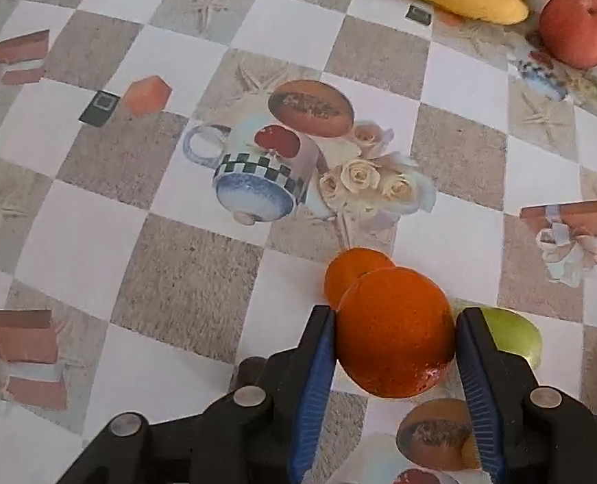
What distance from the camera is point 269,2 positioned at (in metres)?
0.27

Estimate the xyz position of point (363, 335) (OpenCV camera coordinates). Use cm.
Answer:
(1.7, 2.5, 11.1)

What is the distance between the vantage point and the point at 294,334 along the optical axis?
0.20 meters

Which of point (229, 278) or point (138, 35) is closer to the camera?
point (229, 278)

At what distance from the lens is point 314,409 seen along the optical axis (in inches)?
3.36

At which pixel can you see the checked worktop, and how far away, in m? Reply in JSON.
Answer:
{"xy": [180, 162], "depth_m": 0.228}

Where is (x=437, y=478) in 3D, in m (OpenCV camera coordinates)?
(0.064, 0.123, 0.184)

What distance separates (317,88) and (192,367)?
178 mm

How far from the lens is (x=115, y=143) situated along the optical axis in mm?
227

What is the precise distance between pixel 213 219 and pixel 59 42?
0.18m

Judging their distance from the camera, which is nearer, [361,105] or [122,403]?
[122,403]

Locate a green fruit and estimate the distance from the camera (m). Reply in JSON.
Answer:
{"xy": [510, 331], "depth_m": 0.178}

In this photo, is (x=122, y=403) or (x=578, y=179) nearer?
(x=122, y=403)

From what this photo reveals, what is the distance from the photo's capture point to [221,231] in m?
0.22

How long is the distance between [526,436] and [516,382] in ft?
0.05

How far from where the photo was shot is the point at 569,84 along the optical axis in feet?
0.94

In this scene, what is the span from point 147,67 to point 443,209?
0.682 ft

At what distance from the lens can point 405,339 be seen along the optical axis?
0.355 ft

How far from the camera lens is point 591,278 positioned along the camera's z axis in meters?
0.23

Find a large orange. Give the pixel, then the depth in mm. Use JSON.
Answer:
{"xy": [392, 328], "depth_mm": 109}
